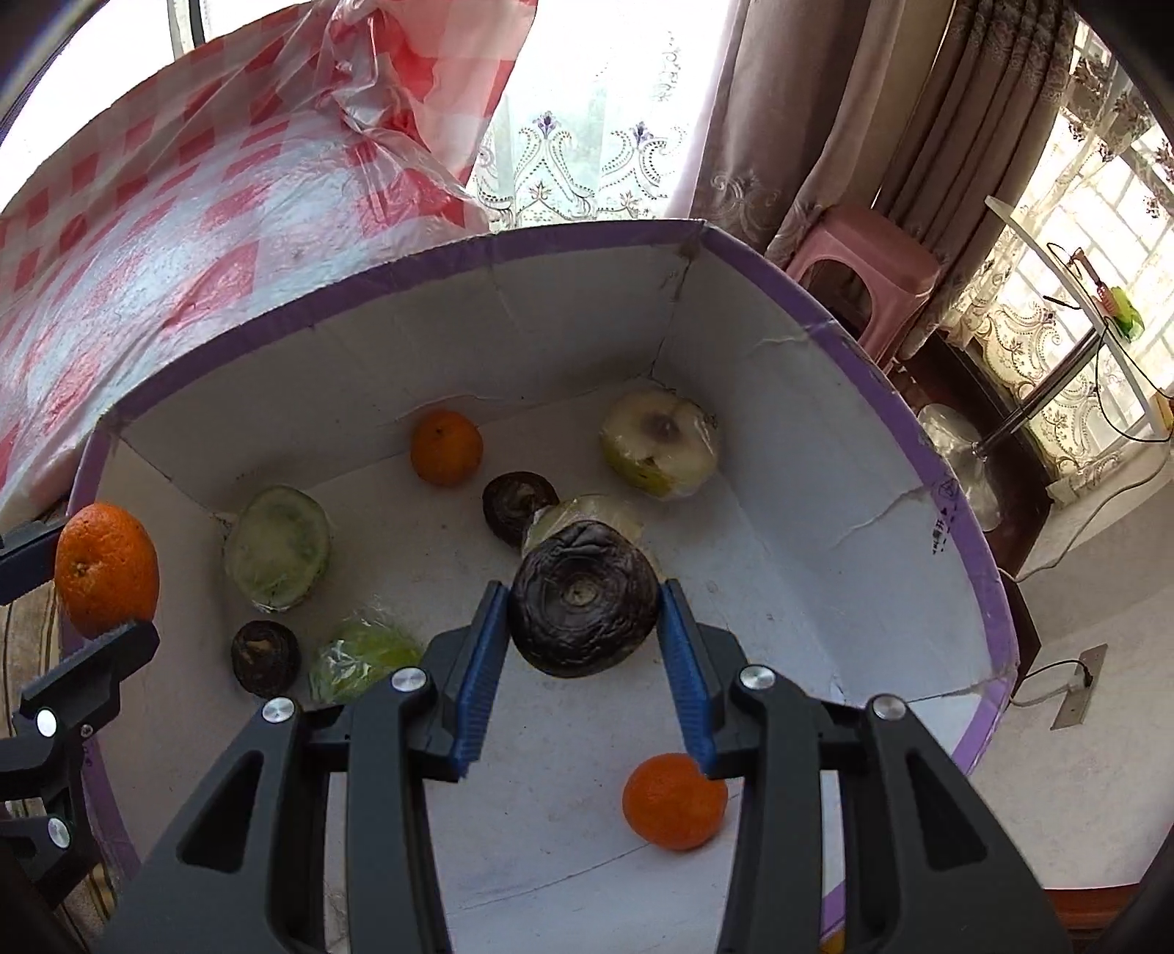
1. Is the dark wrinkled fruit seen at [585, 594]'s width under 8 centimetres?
Yes
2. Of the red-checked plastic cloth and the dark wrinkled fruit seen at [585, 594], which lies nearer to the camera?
The dark wrinkled fruit
